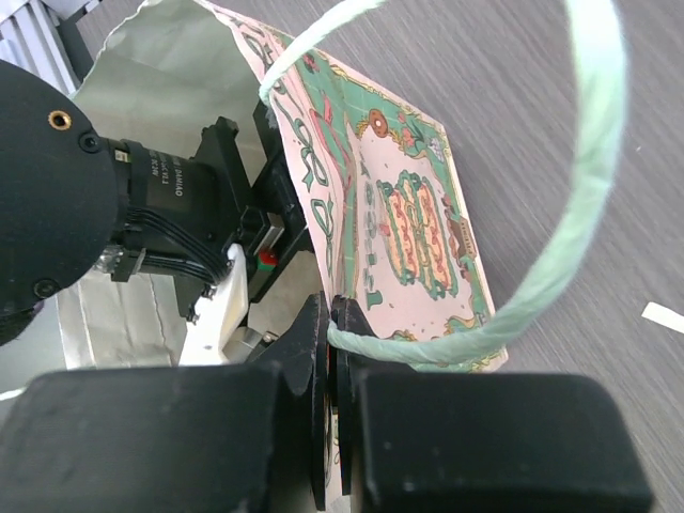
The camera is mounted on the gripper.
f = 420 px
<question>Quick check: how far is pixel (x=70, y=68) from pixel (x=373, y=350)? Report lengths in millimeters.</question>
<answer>Somewhere around 643 millimeters.</answer>
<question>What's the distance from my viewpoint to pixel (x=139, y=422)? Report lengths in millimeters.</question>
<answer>32 millimeters from the camera.</answer>
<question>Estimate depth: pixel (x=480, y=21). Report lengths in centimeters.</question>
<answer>Estimated at 41 centimeters.</answer>
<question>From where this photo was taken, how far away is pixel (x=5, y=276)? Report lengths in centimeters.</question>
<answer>About 14 centimeters.</answer>
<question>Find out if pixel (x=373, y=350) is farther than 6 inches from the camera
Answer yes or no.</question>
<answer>no</answer>
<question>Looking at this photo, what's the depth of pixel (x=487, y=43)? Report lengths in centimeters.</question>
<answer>It's about 41 centimeters away.</answer>
